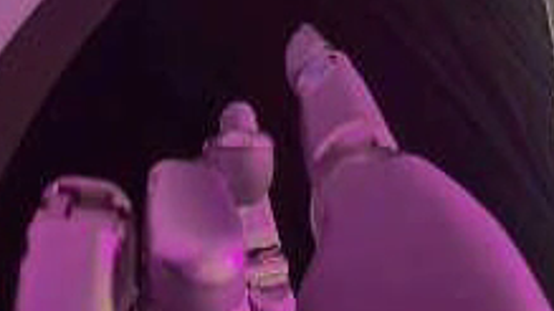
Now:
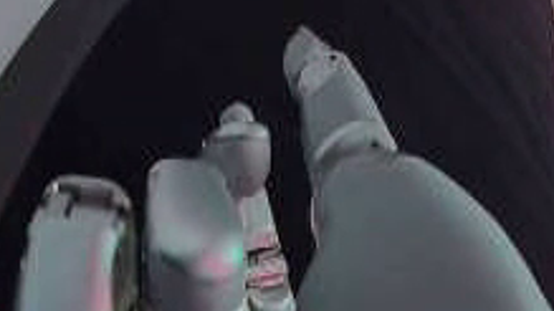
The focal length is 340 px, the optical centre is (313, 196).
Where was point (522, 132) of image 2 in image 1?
[515, 147]
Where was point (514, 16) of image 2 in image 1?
[509, 30]
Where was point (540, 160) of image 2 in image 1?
[533, 175]
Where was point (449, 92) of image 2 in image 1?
[440, 106]
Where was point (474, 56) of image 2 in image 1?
[467, 71]
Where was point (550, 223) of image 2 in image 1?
[542, 239]
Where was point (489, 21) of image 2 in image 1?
[483, 35]
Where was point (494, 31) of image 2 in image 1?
[488, 45]
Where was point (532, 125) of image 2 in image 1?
[525, 140]
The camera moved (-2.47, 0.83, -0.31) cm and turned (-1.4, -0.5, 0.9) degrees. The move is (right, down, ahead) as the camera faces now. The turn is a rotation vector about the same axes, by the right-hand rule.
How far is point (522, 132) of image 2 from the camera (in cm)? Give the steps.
Same point in image 1: (515, 147)
Lens distortion: too large to triangulate
Depth ≈ 127.1 cm
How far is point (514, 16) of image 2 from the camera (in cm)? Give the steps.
Same point in image 1: (509, 30)
Lens distortion: too large to triangulate
Depth ≈ 149.5 cm
